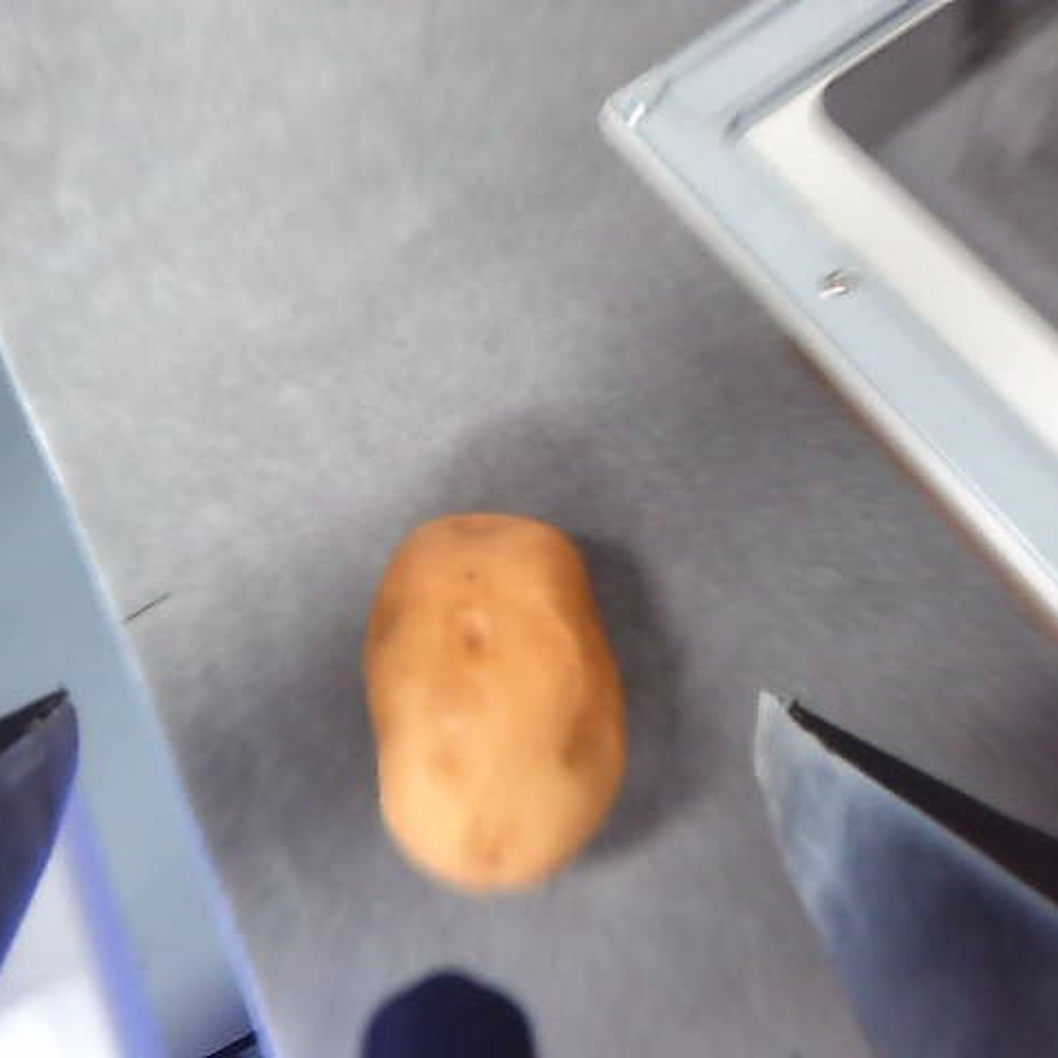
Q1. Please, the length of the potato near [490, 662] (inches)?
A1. 3.4 in

